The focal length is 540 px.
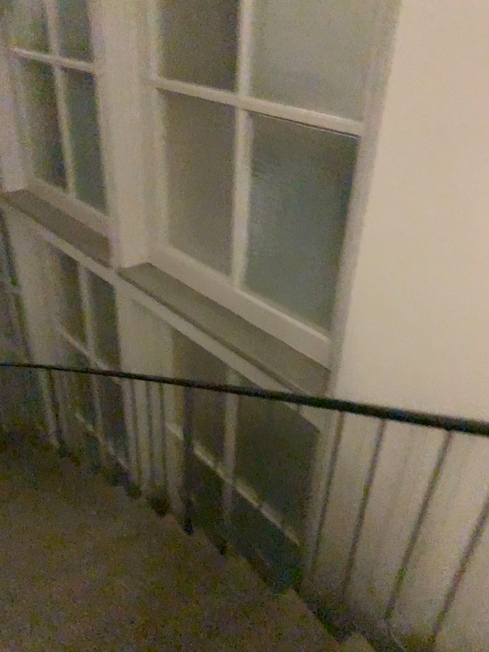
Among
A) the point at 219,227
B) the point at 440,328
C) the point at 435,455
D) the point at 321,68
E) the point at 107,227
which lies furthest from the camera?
the point at 107,227

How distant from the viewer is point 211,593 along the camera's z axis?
2.15 m

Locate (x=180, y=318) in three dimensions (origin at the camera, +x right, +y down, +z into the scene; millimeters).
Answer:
(-309, -3, 2668)

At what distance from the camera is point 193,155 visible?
2.54 meters

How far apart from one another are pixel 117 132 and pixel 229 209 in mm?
744

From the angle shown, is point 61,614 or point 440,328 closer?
point 440,328

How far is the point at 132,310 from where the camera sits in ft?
11.4

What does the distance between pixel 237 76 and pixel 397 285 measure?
112 centimetres

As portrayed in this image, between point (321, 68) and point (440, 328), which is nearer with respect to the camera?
point (440, 328)

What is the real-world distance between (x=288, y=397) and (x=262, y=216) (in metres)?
0.78

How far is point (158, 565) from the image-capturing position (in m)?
2.48

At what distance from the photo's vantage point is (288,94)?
79.4 inches

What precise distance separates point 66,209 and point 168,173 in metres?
1.19

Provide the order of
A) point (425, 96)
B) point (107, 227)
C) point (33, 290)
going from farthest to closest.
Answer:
1. point (33, 290)
2. point (107, 227)
3. point (425, 96)

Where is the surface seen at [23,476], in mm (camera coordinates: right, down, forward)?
(-1648, 1176, 4039)

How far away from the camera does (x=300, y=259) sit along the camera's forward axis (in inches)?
87.8

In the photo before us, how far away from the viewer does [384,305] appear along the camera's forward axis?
1.67 m

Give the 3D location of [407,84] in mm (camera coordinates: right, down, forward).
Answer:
(424, -608, 1399)

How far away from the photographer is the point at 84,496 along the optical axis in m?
3.53

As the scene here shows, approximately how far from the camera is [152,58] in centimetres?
250

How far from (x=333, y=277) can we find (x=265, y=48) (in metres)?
0.88

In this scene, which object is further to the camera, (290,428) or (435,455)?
(290,428)

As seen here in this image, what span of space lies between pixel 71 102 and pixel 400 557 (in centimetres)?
302
